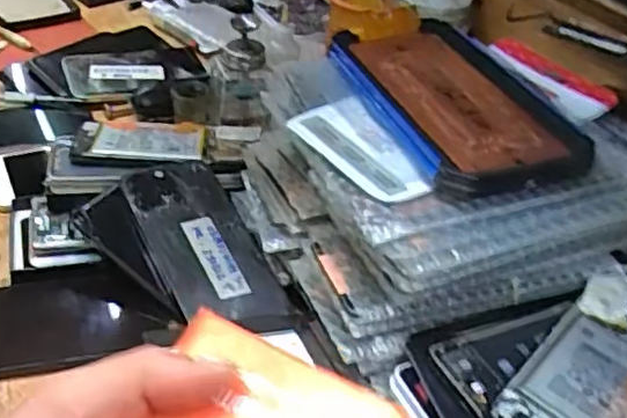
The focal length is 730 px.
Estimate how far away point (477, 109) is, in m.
0.441
